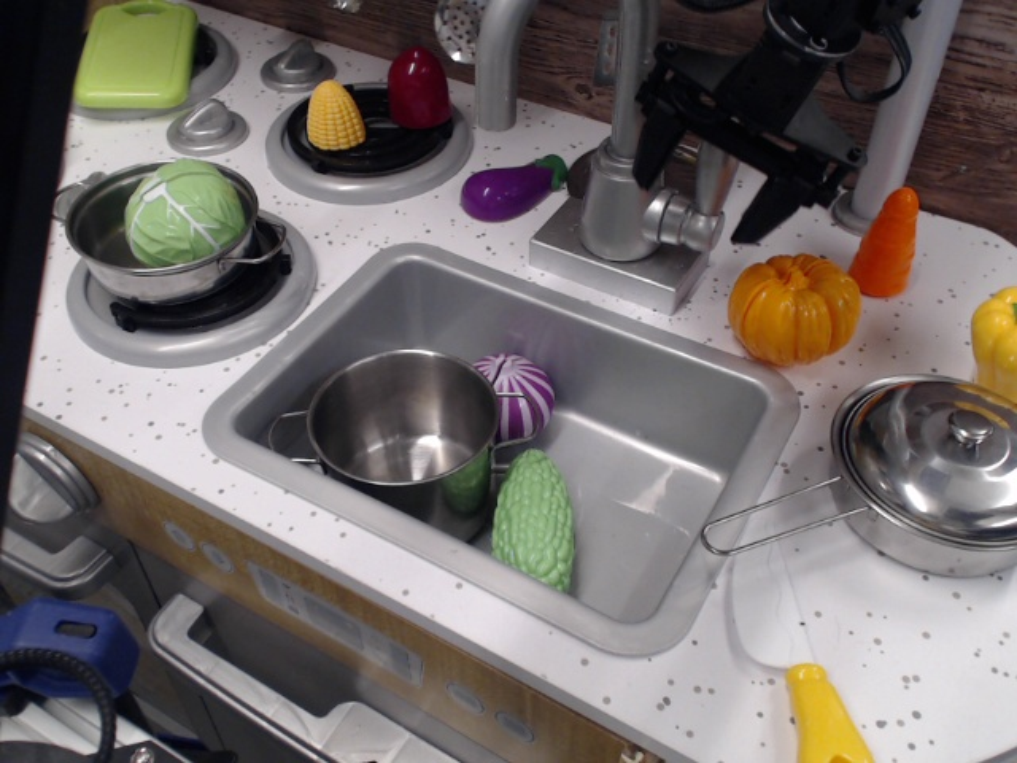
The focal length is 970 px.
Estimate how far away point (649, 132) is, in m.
0.436
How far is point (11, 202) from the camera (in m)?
0.134
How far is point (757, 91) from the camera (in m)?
0.400
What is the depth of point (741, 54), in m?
0.428
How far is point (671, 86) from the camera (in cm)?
42.3
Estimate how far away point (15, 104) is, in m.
0.128
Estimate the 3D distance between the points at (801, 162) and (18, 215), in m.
0.361
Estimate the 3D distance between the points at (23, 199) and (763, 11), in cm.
31.7
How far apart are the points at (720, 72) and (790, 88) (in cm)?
3.8
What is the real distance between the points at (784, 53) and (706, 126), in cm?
5.6
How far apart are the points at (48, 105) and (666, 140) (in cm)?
34.0
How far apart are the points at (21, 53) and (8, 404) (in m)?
0.054
